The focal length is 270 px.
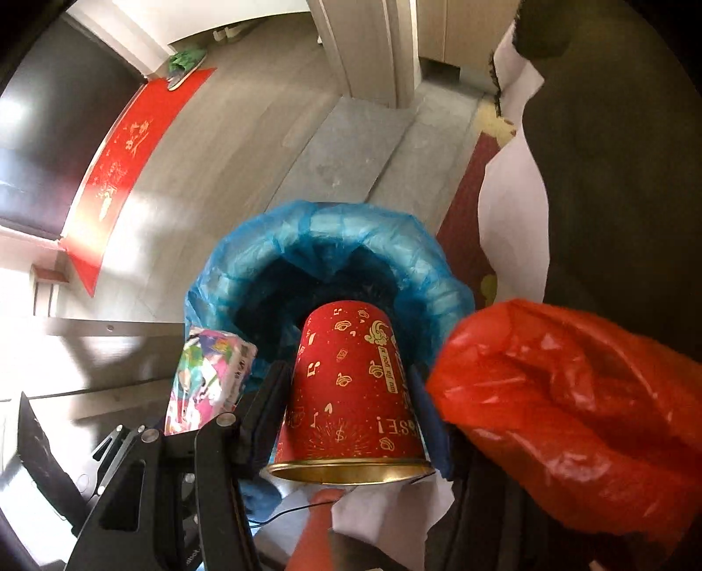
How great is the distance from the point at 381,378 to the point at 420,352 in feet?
0.402

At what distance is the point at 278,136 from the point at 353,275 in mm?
490

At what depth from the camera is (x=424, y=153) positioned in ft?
1.595

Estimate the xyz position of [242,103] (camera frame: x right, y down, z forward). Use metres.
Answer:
(-0.314, -0.569, 0.592)

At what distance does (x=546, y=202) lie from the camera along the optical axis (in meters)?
0.153

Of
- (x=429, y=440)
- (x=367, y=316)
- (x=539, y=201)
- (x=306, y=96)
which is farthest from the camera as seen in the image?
(x=306, y=96)

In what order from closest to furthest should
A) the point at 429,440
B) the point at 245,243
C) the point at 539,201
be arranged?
the point at 429,440 < the point at 539,201 < the point at 245,243

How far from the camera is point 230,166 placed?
0.575 meters

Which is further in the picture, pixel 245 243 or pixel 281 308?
pixel 281 308

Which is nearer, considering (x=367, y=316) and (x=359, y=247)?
(x=367, y=316)

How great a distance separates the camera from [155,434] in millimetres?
63

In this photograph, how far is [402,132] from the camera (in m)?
0.498

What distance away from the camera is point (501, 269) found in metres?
0.269

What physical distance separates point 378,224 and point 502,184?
159mm

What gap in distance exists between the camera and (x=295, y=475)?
0.099 m

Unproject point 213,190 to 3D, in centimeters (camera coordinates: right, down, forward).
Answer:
(-34.3, -27.1, 57.9)

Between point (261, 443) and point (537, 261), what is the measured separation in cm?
22.1

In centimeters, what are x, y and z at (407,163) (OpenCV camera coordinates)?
(11.7, -27.3, 49.2)

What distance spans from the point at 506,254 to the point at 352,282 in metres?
0.171

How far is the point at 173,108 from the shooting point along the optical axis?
66.6 cm

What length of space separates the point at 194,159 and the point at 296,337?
0.671 m

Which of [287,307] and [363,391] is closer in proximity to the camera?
[363,391]

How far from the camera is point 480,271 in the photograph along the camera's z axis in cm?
44.9
